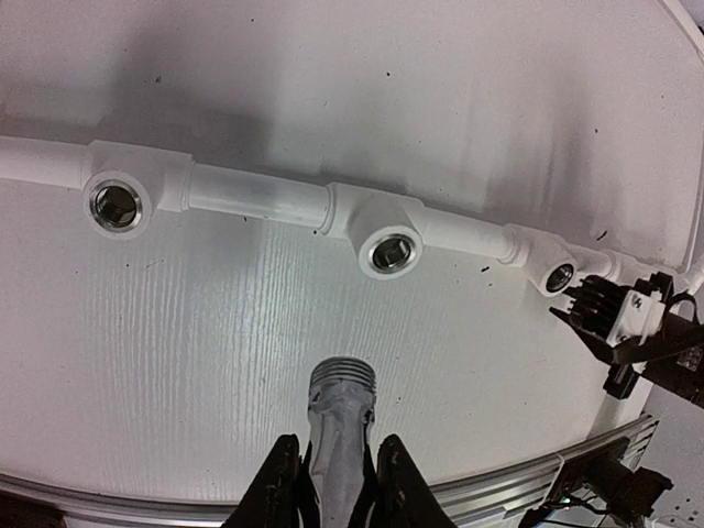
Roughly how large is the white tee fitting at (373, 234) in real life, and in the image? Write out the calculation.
Actual size ≈ 6.3 cm
Endpoints: (324, 224), (423, 244)
Apparent size = √((423 − 324)² + (244 − 224)²) = 101 px
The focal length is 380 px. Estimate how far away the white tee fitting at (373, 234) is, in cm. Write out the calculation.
Depth = focal length × actual size ÷ apparent size = 380 × 6.3 ÷ 101 = 23.7 cm
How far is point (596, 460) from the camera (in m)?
0.430
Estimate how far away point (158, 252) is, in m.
0.219
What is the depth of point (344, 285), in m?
0.262
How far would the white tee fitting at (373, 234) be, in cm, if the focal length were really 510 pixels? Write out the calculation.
Depth = focal length × actual size ÷ apparent size = 510 × 6.3 ÷ 101 = 31.8 cm
